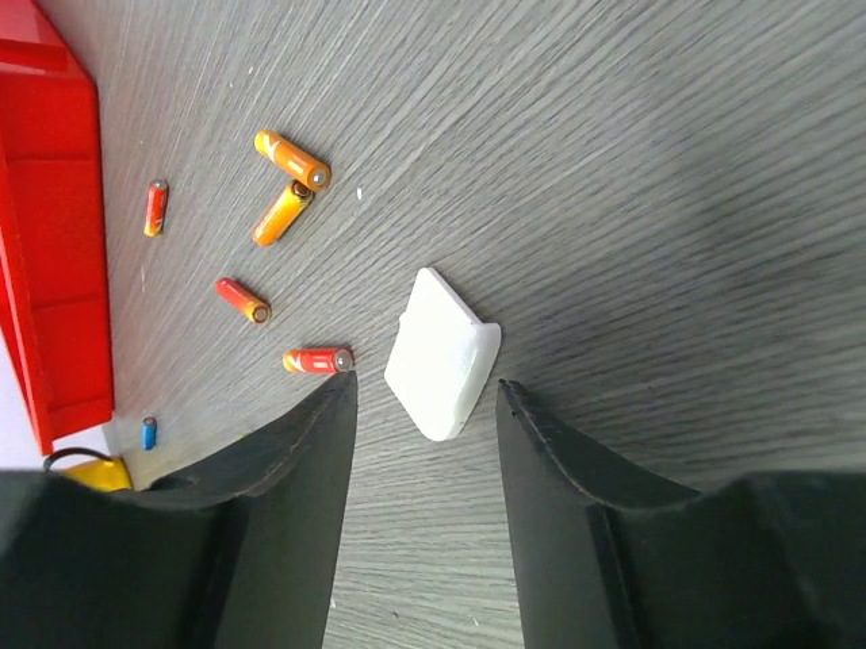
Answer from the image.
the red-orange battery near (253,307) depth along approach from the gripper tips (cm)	8.4
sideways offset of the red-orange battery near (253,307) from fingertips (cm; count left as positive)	+8.3
